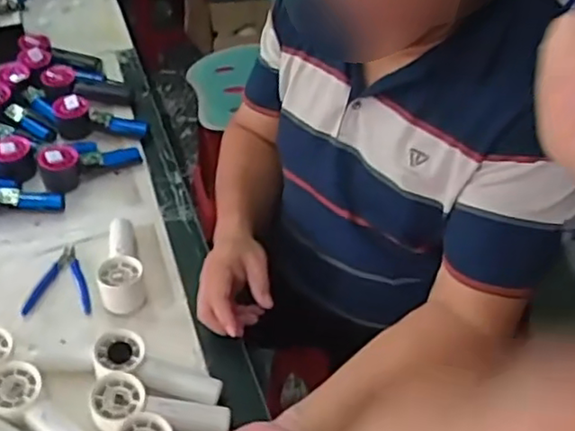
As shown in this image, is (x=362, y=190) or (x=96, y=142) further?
(x=96, y=142)

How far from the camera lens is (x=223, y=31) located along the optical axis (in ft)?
6.836

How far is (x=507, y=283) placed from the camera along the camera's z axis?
0.656 m

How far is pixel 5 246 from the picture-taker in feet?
2.802

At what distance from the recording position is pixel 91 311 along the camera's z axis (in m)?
0.784

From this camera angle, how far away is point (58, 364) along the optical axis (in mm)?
715

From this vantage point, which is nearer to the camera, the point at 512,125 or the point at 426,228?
the point at 512,125

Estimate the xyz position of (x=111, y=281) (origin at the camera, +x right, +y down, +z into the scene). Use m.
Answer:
(-0.217, 0.081, 0.763)

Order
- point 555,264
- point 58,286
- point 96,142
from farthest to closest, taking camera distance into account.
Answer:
point 96,142, point 58,286, point 555,264

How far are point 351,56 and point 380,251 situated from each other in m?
0.258

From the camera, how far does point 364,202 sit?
77.0cm

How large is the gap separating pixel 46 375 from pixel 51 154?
1.151 ft

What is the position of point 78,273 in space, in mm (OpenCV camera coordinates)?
(-280, 77, 827)

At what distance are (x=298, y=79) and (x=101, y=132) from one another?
1.190ft

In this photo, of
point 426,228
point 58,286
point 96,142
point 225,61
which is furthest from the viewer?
point 225,61

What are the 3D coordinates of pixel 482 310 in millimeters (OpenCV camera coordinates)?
(198, 97, 658)

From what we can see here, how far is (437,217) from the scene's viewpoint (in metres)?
0.710

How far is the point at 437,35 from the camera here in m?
0.684

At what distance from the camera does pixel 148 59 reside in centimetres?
222.1

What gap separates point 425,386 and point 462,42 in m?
0.353

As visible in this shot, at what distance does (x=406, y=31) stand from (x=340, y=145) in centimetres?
18.9

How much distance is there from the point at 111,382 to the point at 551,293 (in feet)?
1.521

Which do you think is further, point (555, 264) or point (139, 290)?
point (139, 290)
